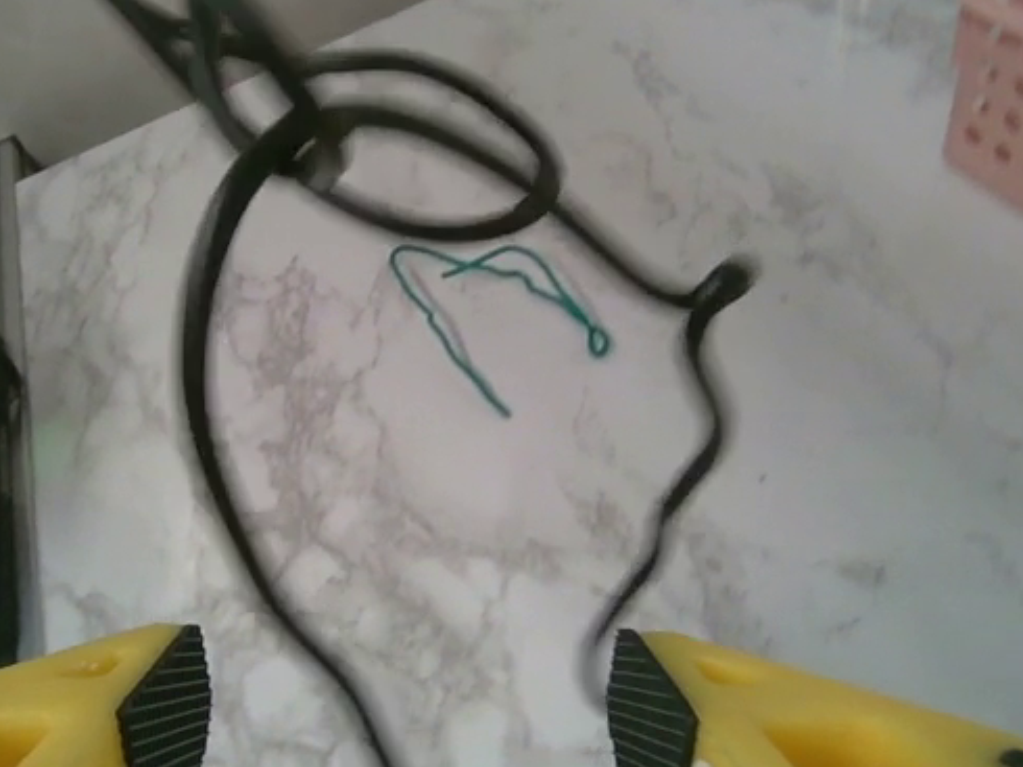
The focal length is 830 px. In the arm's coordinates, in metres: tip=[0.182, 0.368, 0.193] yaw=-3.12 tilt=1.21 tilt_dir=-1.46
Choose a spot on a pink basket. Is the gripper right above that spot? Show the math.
Pink basket: pixel (1011, 134)
Where the gripper would land: below the image
Gap right in the image ≈ 0.204 m
Gap up in the image ≈ 0.237 m
Image right, in the arm's axes = (cos(yaw), sin(yaw)) = (cos(-3.12), sin(-3.12)) = (-1.000, -0.022)
Image up, in the arm's axes = (-sin(yaw), cos(yaw)) = (0.022, -1.000)
Move = gap right × image right + gap up × image up = 0.204 × (-1.000, -0.022) + 0.237 × (0.022, -1.000) = (-0.199, -0.241) m
Goal = tip + move = (0.182, 0.368) + (-0.199, -0.241) = (-0.017, 0.127) m
Distance to move = √((-0.199)² + (-0.241)²) = 0.313 m
Lined up (within 0.02 m)? 0.313 ≥ 0.02, so no
